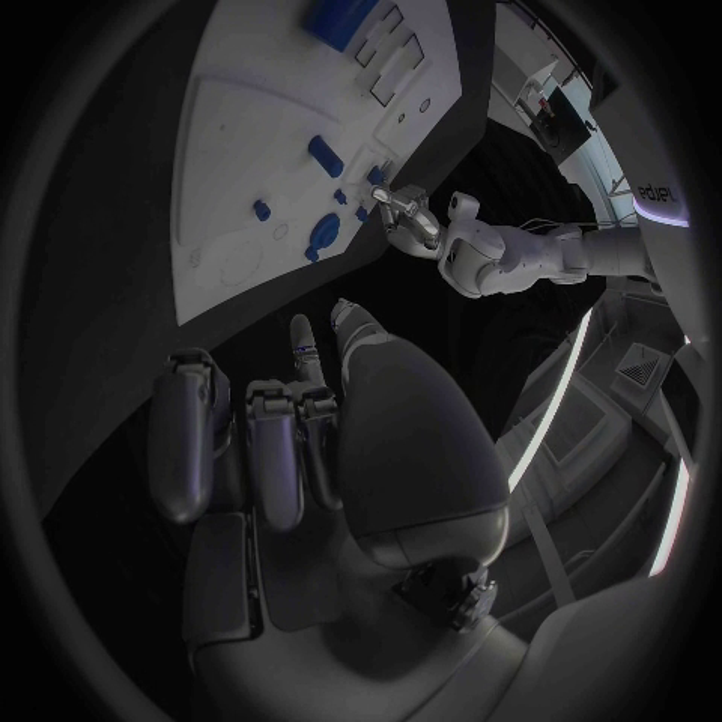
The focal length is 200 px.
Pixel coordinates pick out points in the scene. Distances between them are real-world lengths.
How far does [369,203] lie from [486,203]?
1.045 metres

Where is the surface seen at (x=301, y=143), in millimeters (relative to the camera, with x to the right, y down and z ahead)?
(-48, -155, 137)

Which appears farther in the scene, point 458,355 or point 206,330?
point 458,355

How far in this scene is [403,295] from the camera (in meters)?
0.913

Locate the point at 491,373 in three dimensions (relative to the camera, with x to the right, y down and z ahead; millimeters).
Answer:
(763, 59, 990)

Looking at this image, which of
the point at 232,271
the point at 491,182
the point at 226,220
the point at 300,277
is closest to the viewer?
the point at 226,220

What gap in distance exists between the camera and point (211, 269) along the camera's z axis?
184 mm

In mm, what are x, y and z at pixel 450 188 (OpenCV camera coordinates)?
(514, -744, 874)

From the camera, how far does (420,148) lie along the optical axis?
30.1 cm

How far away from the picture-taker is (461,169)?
0.863 meters

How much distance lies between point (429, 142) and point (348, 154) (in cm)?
23.5

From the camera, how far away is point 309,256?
1.081 ft

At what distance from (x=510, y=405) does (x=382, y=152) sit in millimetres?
1355

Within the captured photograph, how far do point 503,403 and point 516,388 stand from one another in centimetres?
13.6

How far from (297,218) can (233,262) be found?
0.311 ft

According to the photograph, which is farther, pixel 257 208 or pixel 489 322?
pixel 489 322

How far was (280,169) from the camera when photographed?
145 mm

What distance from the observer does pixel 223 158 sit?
98 millimetres

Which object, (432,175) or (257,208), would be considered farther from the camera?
(432,175)

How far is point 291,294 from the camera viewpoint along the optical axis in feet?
1.448

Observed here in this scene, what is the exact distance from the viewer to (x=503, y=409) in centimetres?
106.0

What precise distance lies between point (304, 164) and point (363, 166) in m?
0.120

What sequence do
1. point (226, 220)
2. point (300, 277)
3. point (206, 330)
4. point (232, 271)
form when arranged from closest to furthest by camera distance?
point (226, 220)
point (232, 271)
point (206, 330)
point (300, 277)
